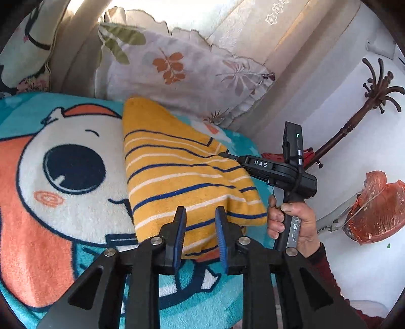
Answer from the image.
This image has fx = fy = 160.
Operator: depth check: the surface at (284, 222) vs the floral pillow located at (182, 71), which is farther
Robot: The floral pillow located at (182, 71).
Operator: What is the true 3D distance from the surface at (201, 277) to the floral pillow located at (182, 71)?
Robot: 15.4 inches.
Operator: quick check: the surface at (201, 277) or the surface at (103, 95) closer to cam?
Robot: The surface at (201, 277).
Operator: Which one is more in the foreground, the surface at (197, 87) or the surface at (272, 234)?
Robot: The surface at (272, 234).
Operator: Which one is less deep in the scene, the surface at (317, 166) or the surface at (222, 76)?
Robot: The surface at (222, 76).
